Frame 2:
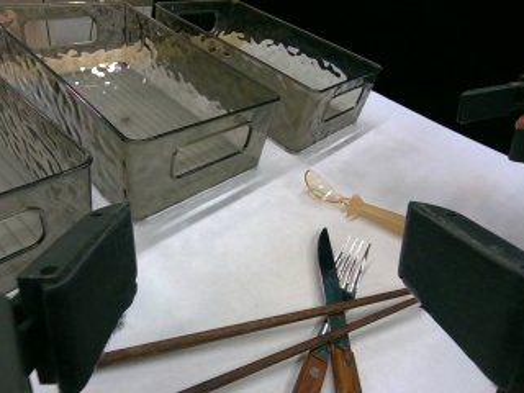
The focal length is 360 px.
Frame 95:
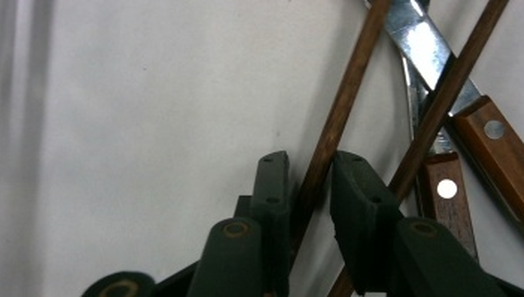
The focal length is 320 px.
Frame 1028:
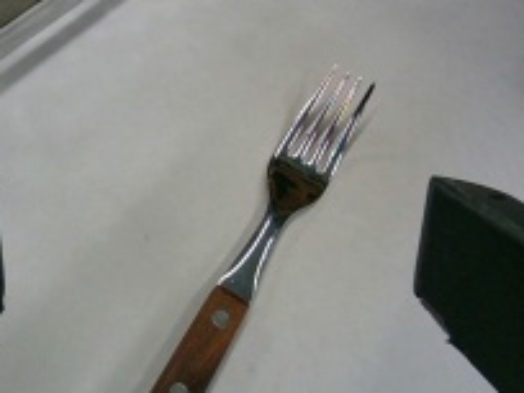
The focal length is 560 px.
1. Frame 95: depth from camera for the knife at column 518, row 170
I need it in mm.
91
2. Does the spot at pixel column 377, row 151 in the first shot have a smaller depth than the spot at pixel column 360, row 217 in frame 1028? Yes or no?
No.
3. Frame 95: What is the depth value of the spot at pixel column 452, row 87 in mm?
94
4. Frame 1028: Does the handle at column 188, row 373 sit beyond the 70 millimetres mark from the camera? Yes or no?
Yes.
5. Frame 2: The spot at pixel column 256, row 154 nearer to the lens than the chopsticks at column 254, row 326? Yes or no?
No.
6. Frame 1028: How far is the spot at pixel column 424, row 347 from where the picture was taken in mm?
209
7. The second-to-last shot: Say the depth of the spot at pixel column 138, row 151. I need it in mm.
114
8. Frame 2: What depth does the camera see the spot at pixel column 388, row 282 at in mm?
285
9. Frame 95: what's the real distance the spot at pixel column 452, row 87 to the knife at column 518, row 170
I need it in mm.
32
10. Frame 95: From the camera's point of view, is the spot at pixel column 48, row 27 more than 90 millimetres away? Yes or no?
Yes.
